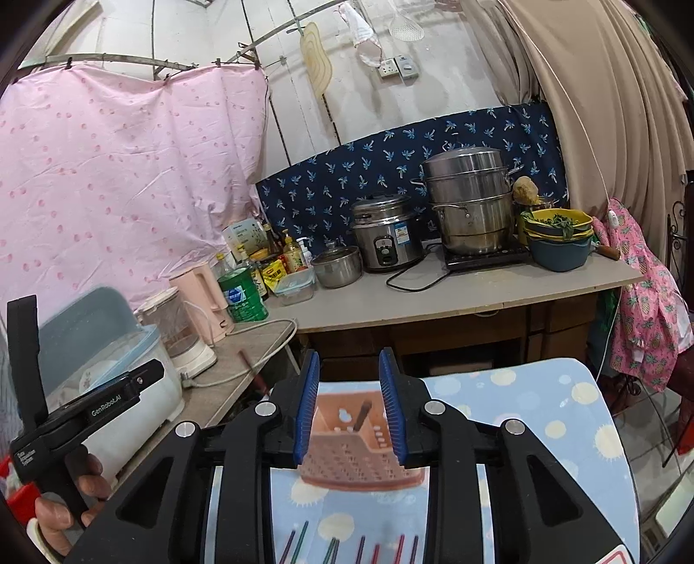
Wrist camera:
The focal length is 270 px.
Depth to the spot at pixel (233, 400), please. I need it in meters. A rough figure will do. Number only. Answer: 0.50
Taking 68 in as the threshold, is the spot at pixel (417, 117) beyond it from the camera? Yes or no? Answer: No
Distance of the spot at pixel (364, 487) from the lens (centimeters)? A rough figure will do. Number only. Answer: 30
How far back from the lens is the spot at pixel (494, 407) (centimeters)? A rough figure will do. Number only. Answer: 36
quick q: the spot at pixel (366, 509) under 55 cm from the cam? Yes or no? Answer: Yes
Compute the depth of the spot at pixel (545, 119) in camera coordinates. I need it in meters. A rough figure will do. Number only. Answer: 0.71
